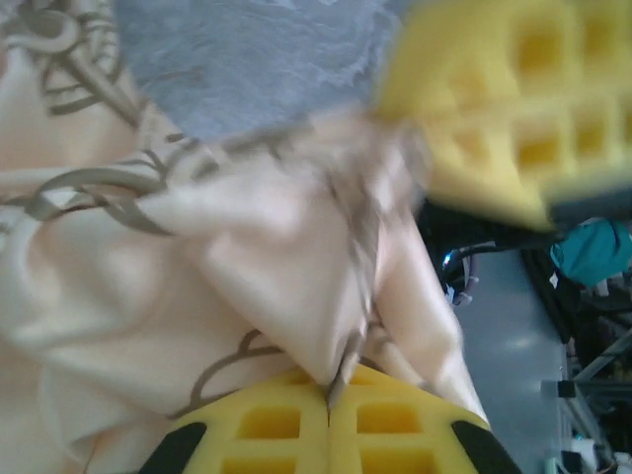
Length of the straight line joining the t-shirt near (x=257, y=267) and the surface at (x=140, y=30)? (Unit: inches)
About 7.3 in.
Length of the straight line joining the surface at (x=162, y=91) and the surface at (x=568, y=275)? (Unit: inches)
About 31.5 in.
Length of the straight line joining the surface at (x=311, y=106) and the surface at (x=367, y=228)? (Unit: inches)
About 9.7 in.
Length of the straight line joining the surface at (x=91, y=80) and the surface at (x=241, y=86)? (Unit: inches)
About 4.6 in.
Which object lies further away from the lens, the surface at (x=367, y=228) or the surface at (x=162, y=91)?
The surface at (x=162, y=91).
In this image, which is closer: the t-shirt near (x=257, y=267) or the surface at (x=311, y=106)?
The t-shirt near (x=257, y=267).
